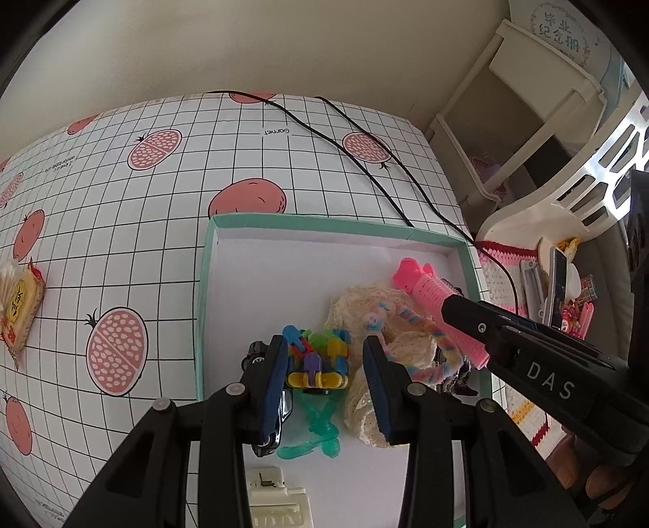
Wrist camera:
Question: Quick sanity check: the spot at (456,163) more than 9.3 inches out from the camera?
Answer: Yes

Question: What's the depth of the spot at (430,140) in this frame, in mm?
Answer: 425 millimeters from the camera.

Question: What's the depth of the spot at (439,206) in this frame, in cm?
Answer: It's roughly 27.5 centimeters from the lens.

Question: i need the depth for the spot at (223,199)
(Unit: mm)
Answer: Looks like 201 millimeters.

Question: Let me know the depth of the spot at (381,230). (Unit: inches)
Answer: 7.9 inches from the camera.

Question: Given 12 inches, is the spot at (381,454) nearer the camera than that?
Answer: Yes

